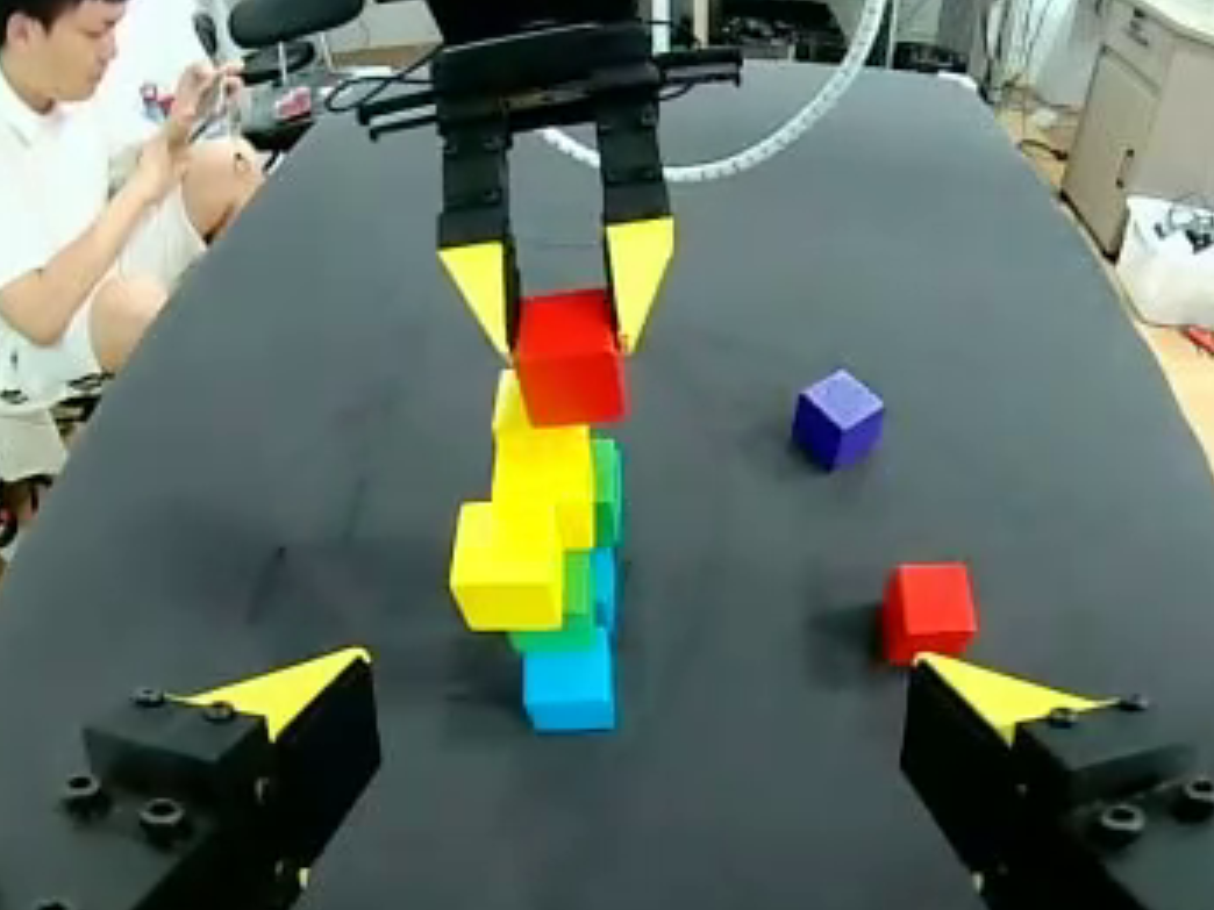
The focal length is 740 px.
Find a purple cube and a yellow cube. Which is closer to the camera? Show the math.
Purple cube: at (838, 416), depth ≈ 33.1 cm
Yellow cube: at (507, 563), depth ≈ 21.3 cm
Compare the depths: 21.3 < 33.1
Closer to the camera: yellow cube
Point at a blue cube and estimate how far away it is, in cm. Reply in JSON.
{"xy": [570, 685], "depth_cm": 24.3}
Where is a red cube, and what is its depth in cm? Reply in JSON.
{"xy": [933, 597], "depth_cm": 26.3}
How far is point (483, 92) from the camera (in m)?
0.239
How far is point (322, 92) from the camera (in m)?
1.364
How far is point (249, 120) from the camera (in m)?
1.300
